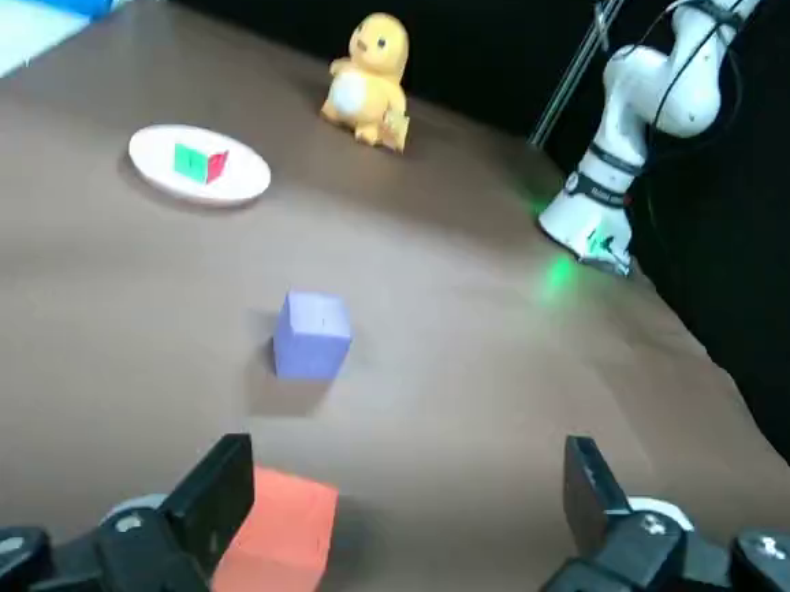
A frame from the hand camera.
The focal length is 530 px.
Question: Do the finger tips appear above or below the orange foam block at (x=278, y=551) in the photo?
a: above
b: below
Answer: a

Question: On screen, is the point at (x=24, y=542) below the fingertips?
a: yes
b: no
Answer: a

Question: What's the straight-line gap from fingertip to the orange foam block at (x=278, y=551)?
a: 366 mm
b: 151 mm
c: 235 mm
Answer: c

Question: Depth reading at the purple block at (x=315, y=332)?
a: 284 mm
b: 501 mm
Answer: b

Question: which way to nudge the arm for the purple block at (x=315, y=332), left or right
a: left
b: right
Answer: a

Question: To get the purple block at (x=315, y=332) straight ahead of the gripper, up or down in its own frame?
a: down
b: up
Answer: a

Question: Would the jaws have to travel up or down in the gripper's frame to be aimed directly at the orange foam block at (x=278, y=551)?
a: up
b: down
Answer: b

